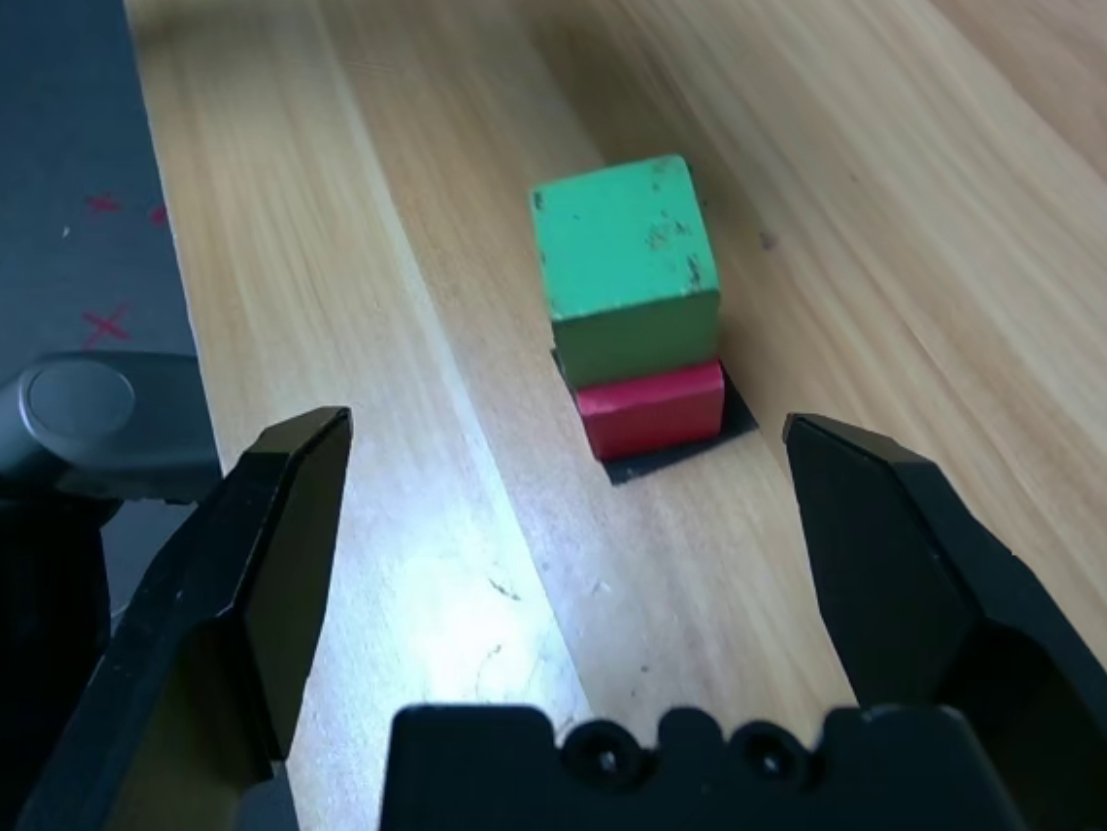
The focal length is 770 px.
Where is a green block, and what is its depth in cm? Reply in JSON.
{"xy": [634, 292], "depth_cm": 17.8}
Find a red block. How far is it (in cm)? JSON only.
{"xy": [645, 414], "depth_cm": 21.6}
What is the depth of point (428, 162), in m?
0.31
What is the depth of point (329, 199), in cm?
31.4
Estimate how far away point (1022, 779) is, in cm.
7.6
